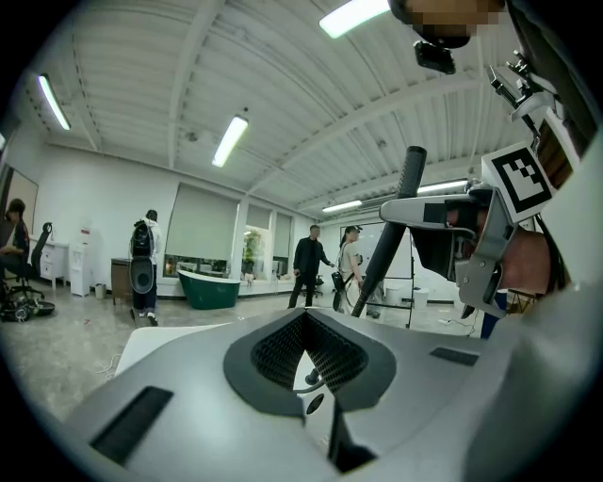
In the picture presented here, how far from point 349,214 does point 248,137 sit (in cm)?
370.3

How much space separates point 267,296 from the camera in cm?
380.6

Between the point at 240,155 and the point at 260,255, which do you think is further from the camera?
the point at 260,255

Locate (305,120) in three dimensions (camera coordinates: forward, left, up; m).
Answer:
(1.663, -0.038, 1.700)

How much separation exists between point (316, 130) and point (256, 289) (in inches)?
152.68

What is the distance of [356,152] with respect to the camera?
7.296 feet

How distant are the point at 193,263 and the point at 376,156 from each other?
452.9cm

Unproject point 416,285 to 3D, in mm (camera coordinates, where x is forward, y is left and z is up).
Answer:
(3074, -3013, -1226)

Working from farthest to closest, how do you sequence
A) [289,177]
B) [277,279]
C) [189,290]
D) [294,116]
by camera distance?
1. [277,279]
2. [289,177]
3. [189,290]
4. [294,116]

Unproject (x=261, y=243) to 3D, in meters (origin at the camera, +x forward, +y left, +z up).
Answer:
(4.125, 1.237, -0.113)

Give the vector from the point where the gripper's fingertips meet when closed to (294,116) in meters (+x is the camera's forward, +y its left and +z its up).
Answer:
(1.493, 0.127, 1.769)

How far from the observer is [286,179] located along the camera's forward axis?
3199 millimetres

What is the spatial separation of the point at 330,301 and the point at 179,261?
3.834m

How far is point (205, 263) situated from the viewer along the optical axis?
3.052 m

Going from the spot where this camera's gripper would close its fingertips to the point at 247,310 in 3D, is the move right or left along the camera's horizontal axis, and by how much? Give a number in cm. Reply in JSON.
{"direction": "left", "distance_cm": 113.0}

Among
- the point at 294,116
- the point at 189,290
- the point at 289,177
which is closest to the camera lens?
the point at 294,116

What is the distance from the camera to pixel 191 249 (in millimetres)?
2828

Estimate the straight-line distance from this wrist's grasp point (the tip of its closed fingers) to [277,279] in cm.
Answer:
438.1

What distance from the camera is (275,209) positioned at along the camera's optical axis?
443.8 centimetres

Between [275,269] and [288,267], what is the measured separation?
49.7 centimetres

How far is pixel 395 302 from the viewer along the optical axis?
3030 mm

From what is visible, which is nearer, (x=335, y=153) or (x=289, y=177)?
(x=335, y=153)

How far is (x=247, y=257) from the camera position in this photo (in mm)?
3795

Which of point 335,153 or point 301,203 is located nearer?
point 335,153

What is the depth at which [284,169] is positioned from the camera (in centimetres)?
277.6

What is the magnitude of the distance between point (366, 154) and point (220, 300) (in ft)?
13.171

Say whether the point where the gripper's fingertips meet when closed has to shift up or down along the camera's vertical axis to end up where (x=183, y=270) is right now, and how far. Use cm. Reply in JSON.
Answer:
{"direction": "down", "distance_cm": 60.9}
